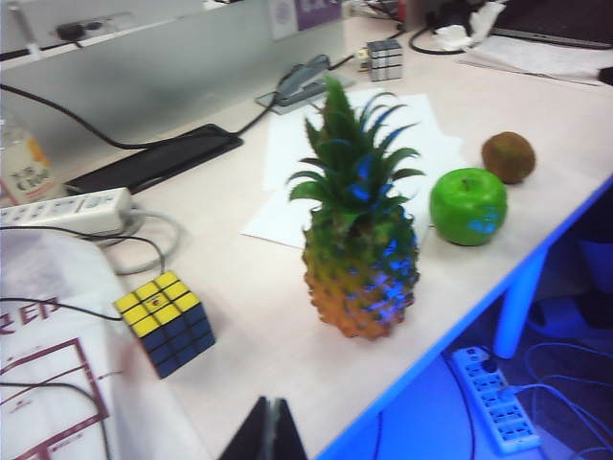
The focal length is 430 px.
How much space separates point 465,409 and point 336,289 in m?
0.835

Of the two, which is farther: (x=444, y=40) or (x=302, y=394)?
(x=444, y=40)

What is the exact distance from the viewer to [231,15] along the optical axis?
760mm

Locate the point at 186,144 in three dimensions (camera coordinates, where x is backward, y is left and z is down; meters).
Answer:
(-0.717, 0.211, -0.143)

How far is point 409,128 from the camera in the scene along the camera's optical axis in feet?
2.272

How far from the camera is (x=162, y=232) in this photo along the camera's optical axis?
551 millimetres

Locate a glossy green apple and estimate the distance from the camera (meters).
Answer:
(468, 205), 0.436 meters

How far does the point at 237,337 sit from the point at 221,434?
0.299 ft

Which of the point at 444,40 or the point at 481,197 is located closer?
the point at 481,197

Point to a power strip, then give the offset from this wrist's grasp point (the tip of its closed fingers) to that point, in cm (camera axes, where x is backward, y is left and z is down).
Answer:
(62, 205), offset (-44.7, 30.3, -7.0)

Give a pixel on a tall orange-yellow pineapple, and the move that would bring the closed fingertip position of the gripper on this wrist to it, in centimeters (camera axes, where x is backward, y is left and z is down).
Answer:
(361, 257), offset (-23.5, -4.5, -1.8)

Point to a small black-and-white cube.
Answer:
[385,59]

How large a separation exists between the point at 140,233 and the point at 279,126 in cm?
30.9

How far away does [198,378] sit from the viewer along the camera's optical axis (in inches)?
15.13

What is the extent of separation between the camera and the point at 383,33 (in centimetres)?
108.0

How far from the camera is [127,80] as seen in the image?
703 mm

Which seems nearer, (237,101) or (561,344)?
(237,101)

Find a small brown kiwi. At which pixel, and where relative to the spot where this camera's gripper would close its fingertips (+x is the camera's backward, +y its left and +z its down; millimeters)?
(508, 158), offset (-436, -244, -126)

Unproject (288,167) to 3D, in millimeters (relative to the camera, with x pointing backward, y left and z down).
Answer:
(-642, 38, -95)

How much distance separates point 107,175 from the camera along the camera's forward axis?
0.665 metres

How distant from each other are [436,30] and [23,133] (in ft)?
2.717

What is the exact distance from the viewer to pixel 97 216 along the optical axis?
520 mm
